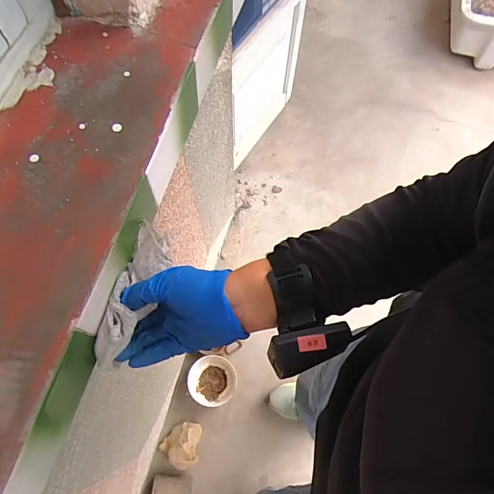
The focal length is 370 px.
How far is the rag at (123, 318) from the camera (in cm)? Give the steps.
Edge pixels: (157, 233), (103, 366)
True span ≈ 13.8 cm
Apparent span = √((157 − 103)² + (366 − 233)²) = 144 px
Depth = focal length × true span / apparent span = 370 × 13.8 / 144 = 35.5 cm
